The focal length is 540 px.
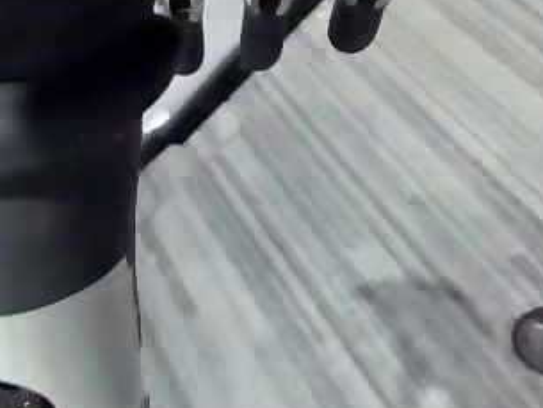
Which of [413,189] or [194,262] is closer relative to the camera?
[413,189]

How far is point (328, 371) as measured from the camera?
65.8cm

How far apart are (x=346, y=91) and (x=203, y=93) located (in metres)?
0.19

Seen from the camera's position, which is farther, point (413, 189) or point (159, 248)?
point (159, 248)

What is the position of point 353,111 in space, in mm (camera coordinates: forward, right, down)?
(714, 104, -121)

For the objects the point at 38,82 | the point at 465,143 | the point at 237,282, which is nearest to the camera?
the point at 38,82

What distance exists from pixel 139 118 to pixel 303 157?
67.5cm

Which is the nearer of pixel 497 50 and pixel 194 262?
pixel 497 50

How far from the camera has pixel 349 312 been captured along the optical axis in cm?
66.2

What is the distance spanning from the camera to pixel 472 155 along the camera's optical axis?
64.8cm

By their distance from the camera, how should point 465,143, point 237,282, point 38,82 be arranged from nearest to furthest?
point 38,82, point 465,143, point 237,282

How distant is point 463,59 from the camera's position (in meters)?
0.67

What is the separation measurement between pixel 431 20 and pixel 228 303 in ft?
1.46

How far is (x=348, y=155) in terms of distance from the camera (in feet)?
2.31

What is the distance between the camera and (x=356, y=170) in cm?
69.6

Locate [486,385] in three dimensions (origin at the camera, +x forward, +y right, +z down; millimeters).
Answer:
(597, 212, 181)

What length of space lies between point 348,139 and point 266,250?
0.583ft

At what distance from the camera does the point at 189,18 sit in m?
0.14

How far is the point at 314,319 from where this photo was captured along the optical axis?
2.223 ft

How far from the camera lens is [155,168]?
2.711 feet

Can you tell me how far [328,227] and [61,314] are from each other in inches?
25.33

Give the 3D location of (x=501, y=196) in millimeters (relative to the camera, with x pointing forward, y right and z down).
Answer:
(627, 243, -10)

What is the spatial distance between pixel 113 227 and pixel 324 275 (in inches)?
25.01
